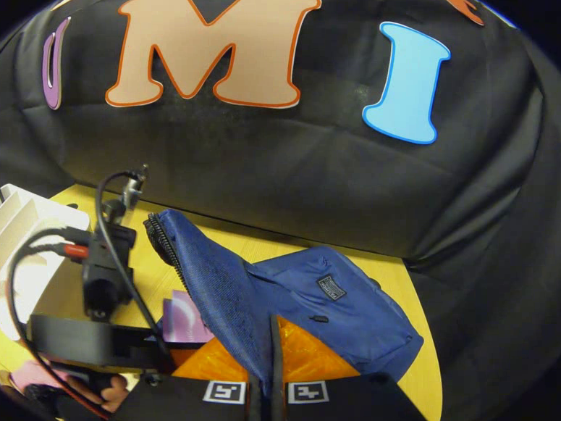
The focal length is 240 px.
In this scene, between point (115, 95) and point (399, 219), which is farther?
point (399, 219)

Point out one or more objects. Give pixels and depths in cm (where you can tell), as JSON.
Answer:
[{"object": "yellow table", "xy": [419, 359], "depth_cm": 29.6}, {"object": "bookshelf", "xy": [14, 242]}]

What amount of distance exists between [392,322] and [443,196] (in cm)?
35.2

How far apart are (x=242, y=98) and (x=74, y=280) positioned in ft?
1.393

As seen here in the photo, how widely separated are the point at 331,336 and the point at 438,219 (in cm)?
43.5

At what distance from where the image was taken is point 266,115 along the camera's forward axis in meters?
0.387

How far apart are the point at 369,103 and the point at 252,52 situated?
0.227 meters

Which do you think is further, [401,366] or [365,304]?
[365,304]

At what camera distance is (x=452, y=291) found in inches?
21.72

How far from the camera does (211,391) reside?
2.19 inches

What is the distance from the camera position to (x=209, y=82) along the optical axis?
1.105ft

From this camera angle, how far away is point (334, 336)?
24.5cm

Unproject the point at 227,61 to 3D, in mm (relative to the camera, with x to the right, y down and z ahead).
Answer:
(-85, -288, 311)

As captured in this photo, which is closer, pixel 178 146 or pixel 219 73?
pixel 219 73

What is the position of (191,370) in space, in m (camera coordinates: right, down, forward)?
(-0.038, 0.079, 0.072)

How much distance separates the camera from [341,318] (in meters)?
0.276

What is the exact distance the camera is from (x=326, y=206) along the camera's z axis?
0.497m

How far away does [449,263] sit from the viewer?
0.530m
